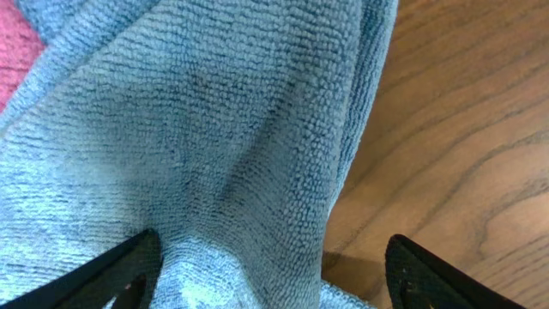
> Determine the displacement, expressed in the gripper frame, that brings the fingertips to the blue cloth at column 184, row 117.
Options: right 2.7 centimeters, up 4.6 centimeters, forward 1.0 centimeters | left 2.7 centimeters, up 4.6 centimeters, forward 1.0 centimeters | left 2.7 centimeters, down 4.6 centimeters, forward 1.0 centimeters | right 2.7 centimeters, down 4.6 centimeters, forward 1.0 centimeters
left 2.7 centimeters, up 4.6 centimeters, forward 1.0 centimeters
